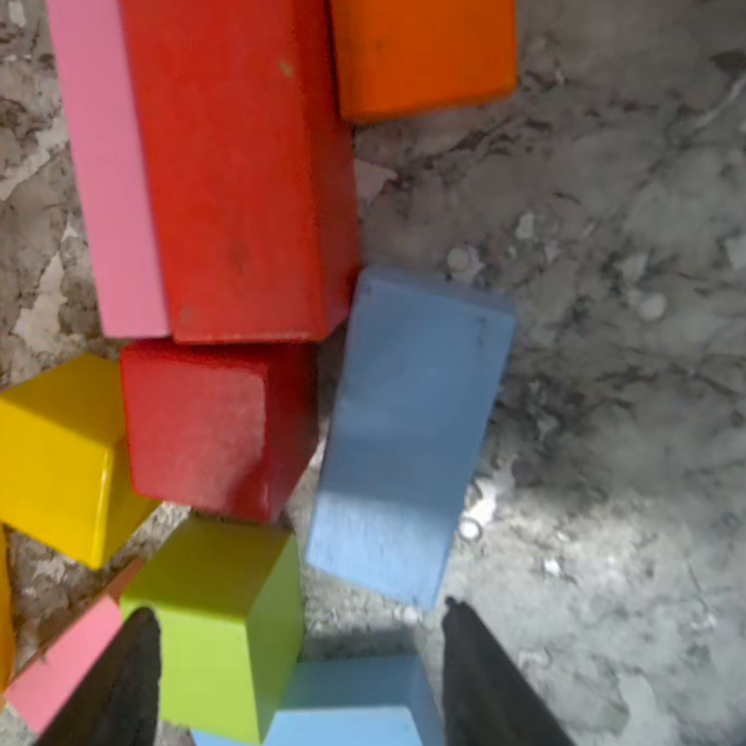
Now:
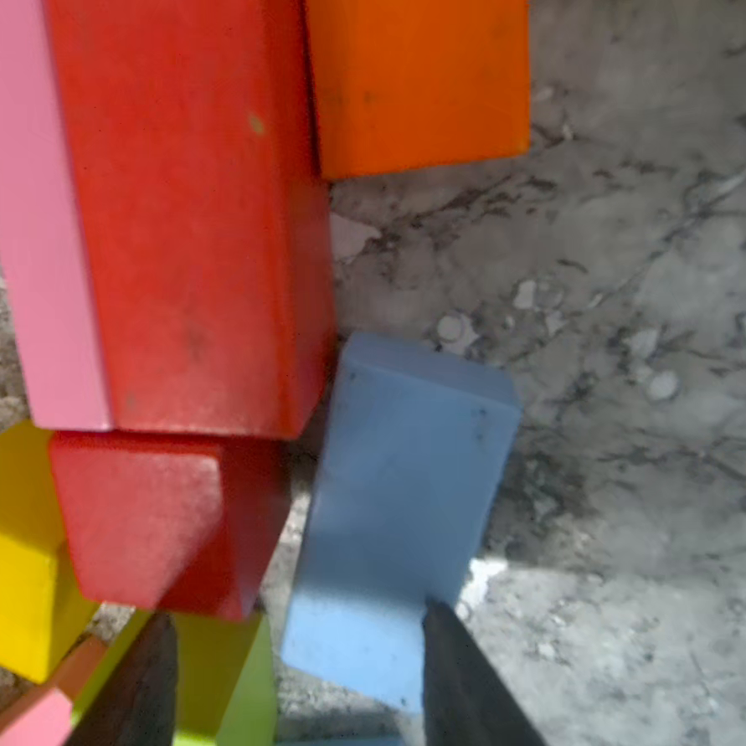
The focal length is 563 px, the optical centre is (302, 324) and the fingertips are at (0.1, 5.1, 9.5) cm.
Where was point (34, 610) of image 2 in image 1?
[93, 504]
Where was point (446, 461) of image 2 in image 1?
[450, 366]
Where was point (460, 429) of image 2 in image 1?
[463, 336]
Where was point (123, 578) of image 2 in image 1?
[172, 477]
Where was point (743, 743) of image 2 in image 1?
[743, 660]
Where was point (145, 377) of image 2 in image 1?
[197, 290]
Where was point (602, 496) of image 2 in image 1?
[600, 414]
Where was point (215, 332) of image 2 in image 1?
[254, 248]
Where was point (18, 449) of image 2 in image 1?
[86, 369]
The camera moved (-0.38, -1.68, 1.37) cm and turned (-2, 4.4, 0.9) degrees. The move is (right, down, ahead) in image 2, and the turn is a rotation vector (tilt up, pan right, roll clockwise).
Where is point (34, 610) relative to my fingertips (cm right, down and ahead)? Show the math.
Match in image 1: (93, 504)
Lens distortion: small
With the camera's turn undone = (93, 504) rotated by (2, -4.4, -0.9) degrees = (48, 492)
Parallax in y = 492 − 610 = -118 px
Pixels from centre = 492 − 324 = 168 px
Depth = (focal length × move down − pixels from centre × move ahead) / parallax = (563 × (-1.68) − 168 × 1.37) / (-118) = (-945.84 − 230.16) / (-118) = -1176 / (-118) = 10.0 cm
Right of the camera ≈ -4.8 cm
Down from the camera ≈ 4.8 cm
From the fingertips = (right, down, depth) − fingertips = (-4.8, 4.8, 10.0) − (0.1, 5.1, 9.5) = (-4.9, -0.3, 0.5) cm
Between the fingers? maybe
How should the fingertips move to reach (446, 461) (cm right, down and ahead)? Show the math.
Match in image 1: (450, 366)
Lens distortion: small
With the camera's turn undone = (450, 366) rotated by (2, -4.4, -0.9) degrees = (405, 344)
Parallax in y = 344 − 461 = -117 px
Pixels from centre = 344 − 324 = 20 px
Depth = (focal length × move down − pixels from centre × move ahead) / parallax = (563 × (-1.68) − 20 × 1.37) / (-117) = (-945.84 − 27.4) / (-117) = -973.24 / (-117) = 8.3 cm
Right of the camera = (x − centre x) × depth / focal length = (446 − 302) × 8.3 / 563 = 2.1 cm
Down from the camera = (y − centre y) × depth / focal length = (461 − 324) × 8.3 / 563 = 2.0 cm
From the fingertips = (right, down, depth) − fingertips = (2.1, 2.0, 8.3) − (0.1, 5.1, 9.5) = (2.0, -3.1, -1.2) cm
Between the fingers? no
